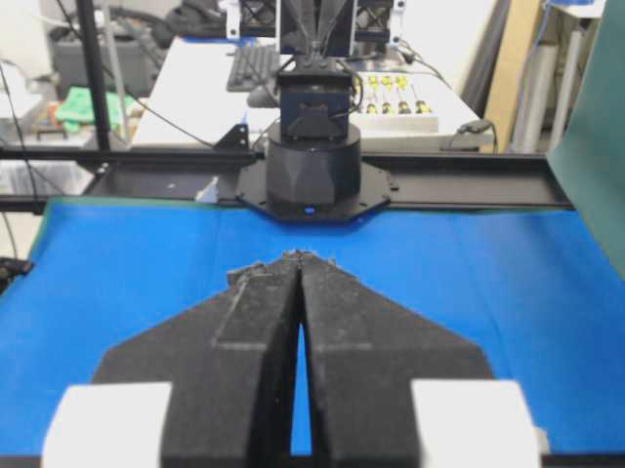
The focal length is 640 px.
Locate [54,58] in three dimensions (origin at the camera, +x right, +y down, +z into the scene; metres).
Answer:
(-1.492, -1.089, 3.719)

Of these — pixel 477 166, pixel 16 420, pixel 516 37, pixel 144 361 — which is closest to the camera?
pixel 144 361

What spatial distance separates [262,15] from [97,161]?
0.388 meters

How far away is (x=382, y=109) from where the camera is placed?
3.939 feet

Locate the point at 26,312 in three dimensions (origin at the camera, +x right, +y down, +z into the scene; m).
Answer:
(-0.274, 0.068, 0.617)

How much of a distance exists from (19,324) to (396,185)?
0.502m

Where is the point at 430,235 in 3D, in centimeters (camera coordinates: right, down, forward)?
(14.6, -0.9, 76.1)

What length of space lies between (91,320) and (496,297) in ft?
1.330

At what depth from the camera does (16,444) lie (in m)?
0.478

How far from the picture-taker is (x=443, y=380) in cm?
7.6

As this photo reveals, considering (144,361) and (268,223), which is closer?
(144,361)

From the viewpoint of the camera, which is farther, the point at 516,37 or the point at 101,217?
the point at 516,37

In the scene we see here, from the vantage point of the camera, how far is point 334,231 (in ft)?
2.512

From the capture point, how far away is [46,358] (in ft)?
1.839

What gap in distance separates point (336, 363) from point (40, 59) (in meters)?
4.081

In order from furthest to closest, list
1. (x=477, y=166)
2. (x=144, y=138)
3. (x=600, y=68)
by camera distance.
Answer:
(x=144, y=138)
(x=477, y=166)
(x=600, y=68)

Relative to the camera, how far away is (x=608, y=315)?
0.633 meters

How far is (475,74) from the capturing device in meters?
2.584

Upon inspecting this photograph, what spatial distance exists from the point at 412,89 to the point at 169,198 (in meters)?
0.672

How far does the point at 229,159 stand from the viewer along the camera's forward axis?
0.941 meters

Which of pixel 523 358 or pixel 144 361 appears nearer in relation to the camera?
pixel 144 361

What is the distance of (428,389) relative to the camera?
74 millimetres

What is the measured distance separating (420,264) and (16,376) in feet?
1.373
